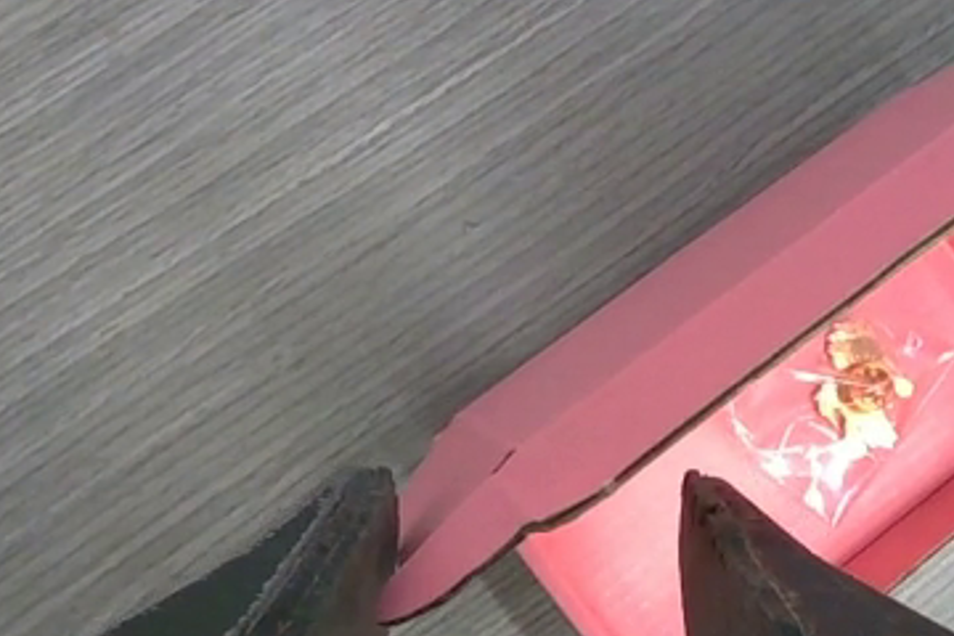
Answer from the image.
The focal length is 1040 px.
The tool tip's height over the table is 8.0 cm.
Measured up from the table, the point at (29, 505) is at 0.0 cm.
